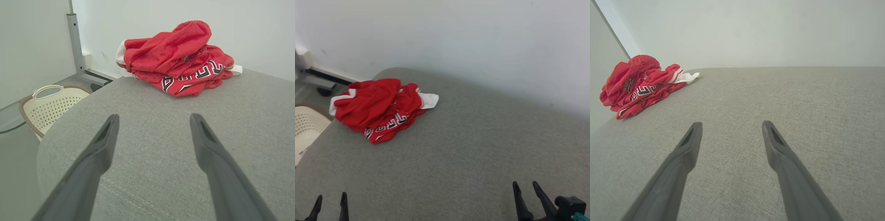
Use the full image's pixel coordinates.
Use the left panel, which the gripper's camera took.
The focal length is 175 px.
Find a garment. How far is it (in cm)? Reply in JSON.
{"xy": [179, 58], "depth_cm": 32.7}
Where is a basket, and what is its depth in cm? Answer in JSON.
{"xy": [52, 103], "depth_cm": 71.4}
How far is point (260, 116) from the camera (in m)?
0.29
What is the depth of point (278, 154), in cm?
23.4
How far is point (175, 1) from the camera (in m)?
0.67
